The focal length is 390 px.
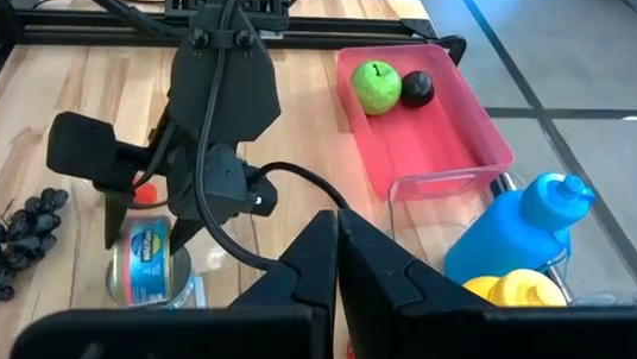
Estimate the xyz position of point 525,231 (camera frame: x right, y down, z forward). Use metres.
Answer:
(0.191, 0.047, 0.362)

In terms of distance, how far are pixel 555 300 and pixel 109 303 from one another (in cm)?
41.1

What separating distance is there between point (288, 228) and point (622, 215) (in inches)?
72.25

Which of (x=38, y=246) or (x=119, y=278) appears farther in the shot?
(x=38, y=246)

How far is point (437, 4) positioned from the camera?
2.587 meters

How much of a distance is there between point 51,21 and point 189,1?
0.554 meters

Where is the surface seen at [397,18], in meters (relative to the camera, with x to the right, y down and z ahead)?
(0.163, -0.333, 0.791)

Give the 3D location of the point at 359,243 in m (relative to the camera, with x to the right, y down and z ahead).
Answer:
(0.009, 0.014, 0.084)

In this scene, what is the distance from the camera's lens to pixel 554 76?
2.265 m

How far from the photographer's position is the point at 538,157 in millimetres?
1855

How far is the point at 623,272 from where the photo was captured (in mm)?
1548

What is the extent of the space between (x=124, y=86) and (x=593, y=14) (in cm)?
334.0

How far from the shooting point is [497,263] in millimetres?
397

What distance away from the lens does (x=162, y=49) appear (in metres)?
0.651

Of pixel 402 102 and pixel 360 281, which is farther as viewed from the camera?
pixel 402 102

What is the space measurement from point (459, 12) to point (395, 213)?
97.83 inches

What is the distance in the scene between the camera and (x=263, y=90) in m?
0.221

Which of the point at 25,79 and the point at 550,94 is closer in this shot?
the point at 25,79

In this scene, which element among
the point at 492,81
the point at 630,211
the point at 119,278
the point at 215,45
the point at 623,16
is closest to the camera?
the point at 215,45

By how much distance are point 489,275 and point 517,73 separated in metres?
2.180

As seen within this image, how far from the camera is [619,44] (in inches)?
101.39

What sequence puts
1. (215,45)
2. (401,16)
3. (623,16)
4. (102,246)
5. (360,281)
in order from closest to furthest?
(360,281) < (215,45) < (102,246) < (401,16) < (623,16)

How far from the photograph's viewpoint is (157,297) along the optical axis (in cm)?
35.4
